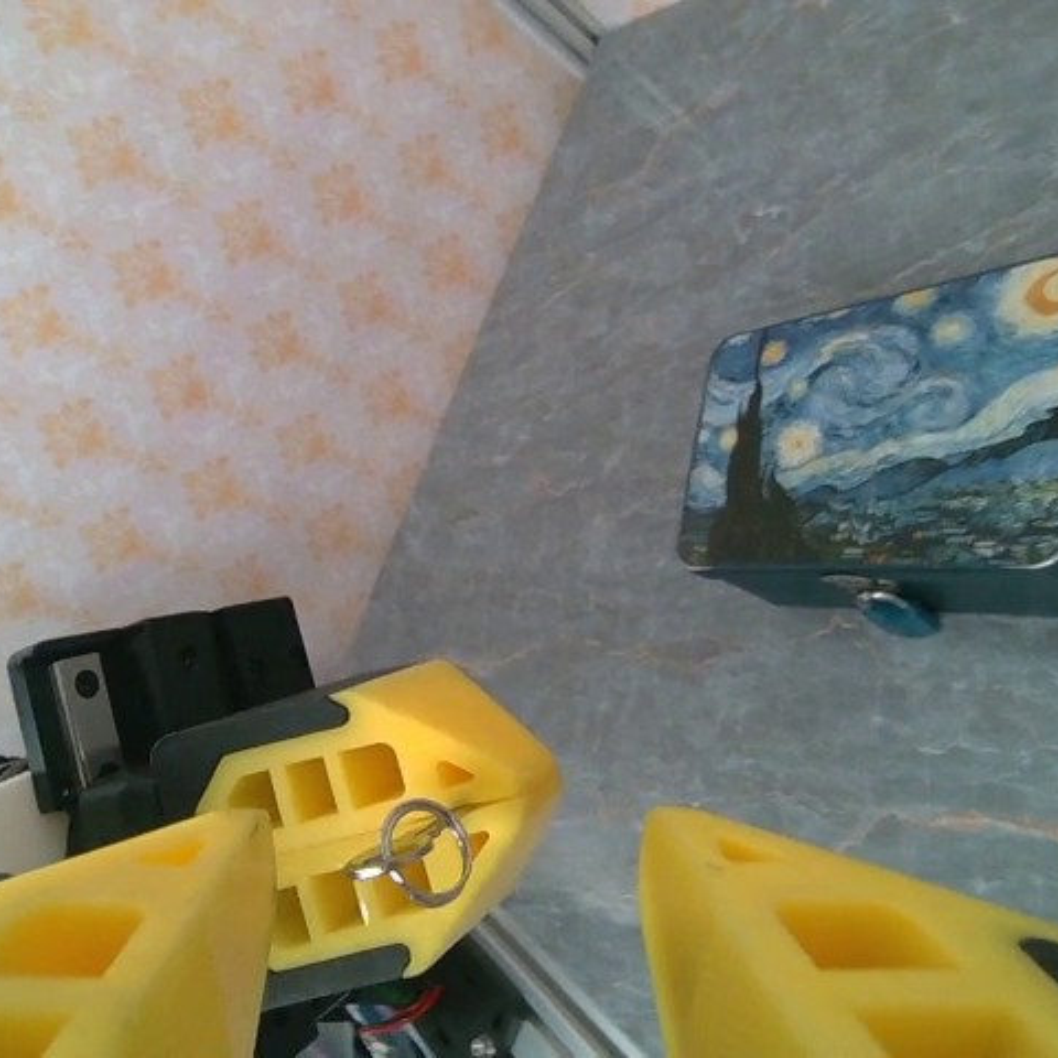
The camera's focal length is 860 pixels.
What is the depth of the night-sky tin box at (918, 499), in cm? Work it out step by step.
Physical size ~ 15.1 cm
Endpoints: (898, 293), (931, 631)
Apparent size = sqrt((931 - 898)**2 + (631 - 293)**2) = 340 px
Distance = focal length * physical size / apparent size = 860 * 15.1 / 340 = 38.2 cm
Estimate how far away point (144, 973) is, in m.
0.061
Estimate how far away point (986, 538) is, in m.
0.317
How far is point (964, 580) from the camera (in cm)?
33.4
